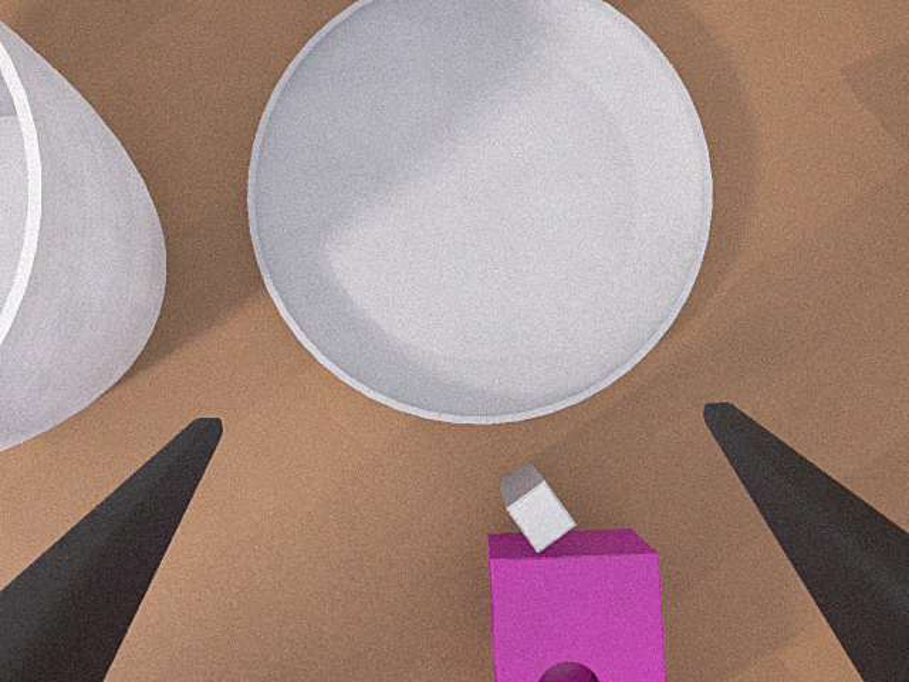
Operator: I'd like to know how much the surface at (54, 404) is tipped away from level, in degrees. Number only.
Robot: 84
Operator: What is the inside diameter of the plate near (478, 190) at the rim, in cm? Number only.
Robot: 15.8
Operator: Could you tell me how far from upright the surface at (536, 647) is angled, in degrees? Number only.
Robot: 90
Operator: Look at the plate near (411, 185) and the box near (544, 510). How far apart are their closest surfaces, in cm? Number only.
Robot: 1.5
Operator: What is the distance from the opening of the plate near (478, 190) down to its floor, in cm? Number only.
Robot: 1.1
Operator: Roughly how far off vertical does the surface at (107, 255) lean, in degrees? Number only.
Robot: 4
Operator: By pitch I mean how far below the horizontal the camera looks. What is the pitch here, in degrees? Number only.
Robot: 86
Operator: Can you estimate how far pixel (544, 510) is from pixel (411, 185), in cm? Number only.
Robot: 12.7
